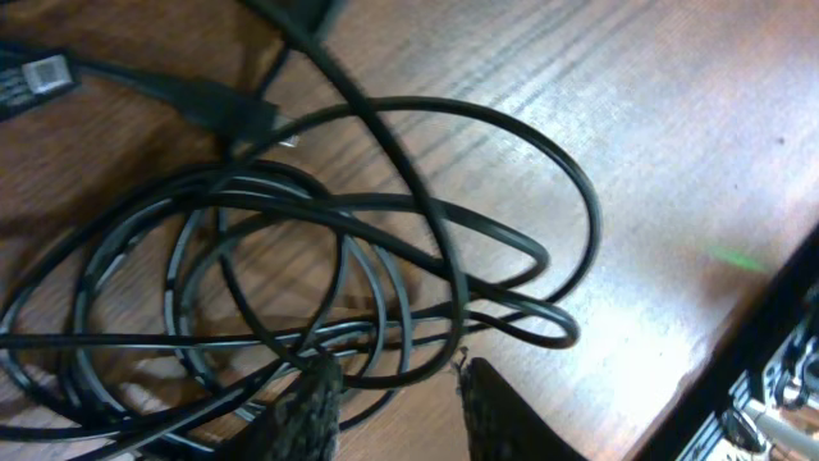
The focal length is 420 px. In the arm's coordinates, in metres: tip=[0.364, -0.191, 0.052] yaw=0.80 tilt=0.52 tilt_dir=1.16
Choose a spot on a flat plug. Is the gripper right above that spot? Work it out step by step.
Flat plug: pixel (36, 74)
Spot straight below the gripper: (323, 278)
Gap right in the image: about -0.068 m
Gap up in the image: about 0.067 m
Image right, in the arm's axes = (cos(yaw), sin(yaw)) = (cos(0.80), sin(0.80)) = (0.697, 0.717)
Image up, in the arm's axes = (-sin(yaw), cos(yaw)) = (-0.717, 0.697)
Move = gap right * image right + gap up * image up = -0.068 * (0.697, 0.717) + 0.067 * (-0.717, 0.697) = (-0.095, -0.002) m
Target = tip + move = (0.364, -0.191) + (-0.095, -0.002) = (0.269, -0.193) m
Length of the move = sqrt((-0.095)^2 + (-0.002)^2) = 0.095 m
Lined up (within 0.02 m)? 0.095 >= 0.02, so no
